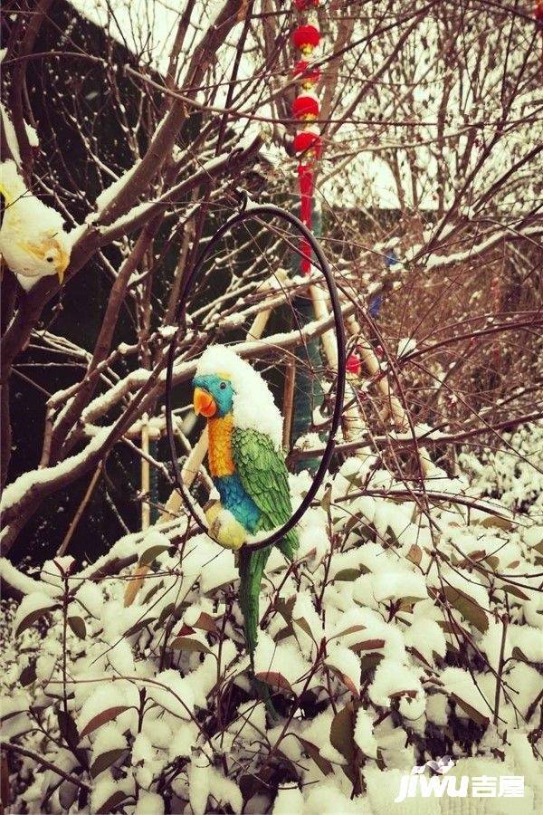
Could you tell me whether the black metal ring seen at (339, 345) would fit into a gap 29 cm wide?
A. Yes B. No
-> A. Yes
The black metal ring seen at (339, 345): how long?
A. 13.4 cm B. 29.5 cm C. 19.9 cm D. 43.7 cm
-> B. 29.5 cm
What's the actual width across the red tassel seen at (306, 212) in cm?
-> 2.0 cm
